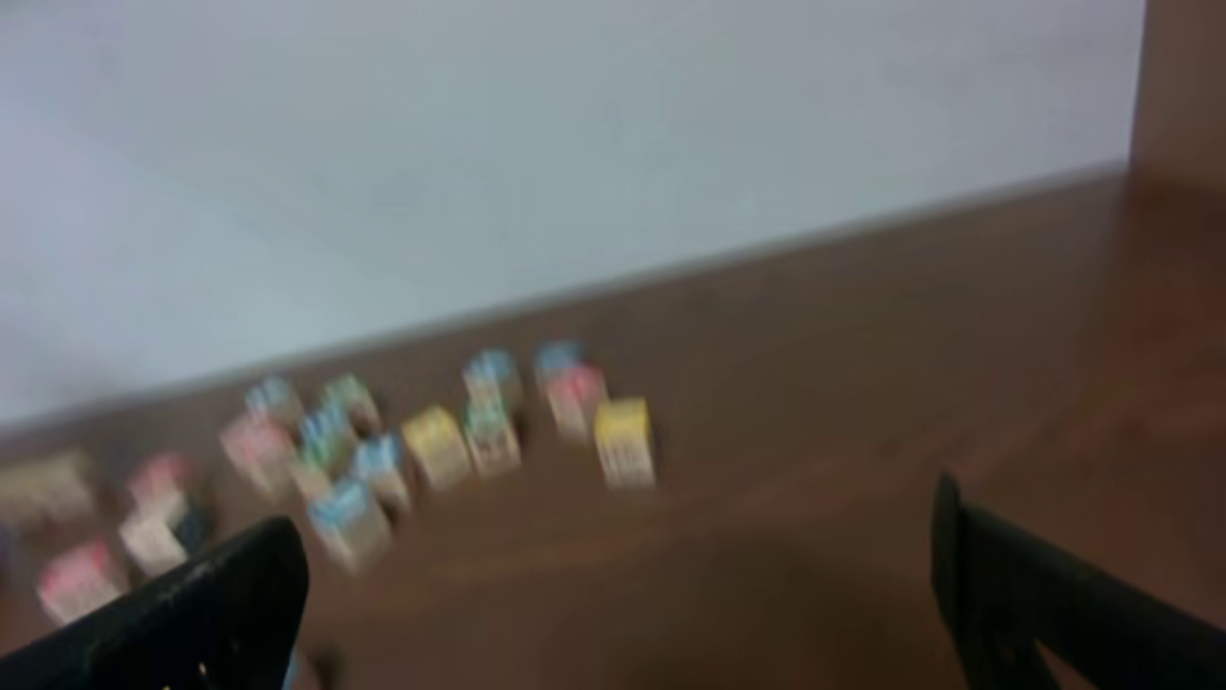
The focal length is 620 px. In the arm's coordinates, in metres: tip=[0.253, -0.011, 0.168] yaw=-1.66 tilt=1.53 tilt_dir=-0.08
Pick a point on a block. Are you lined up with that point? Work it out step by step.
Block: at (431, 430)
Where the gripper would land if it went straight down: below the image
Error right in the image ≈ -0.148 m
Error up in the image ≈ 0.267 m
Image right, in the arm's axes = (cos(yaw), sin(yaw)) = (cos(-1.66), sin(-1.66)) = (-0.089, -0.996)
Image up, in the arm's axes = (-sin(yaw), cos(yaw)) = (0.996, -0.089)
Move = error right * image right + error up * image up = -0.148 * (-0.089, -0.996) + 0.267 * (0.996, -0.089) = (0.279, 0.124) m
Goal = tip + move = (0.253, -0.011) + (0.279, 0.124) = (0.532, 0.113) m
Distance to move = sqrt(0.279^2 + 0.124^2) = 0.305 m
Lined up (within 0.02 m)? 0.305 >= 0.02, so no
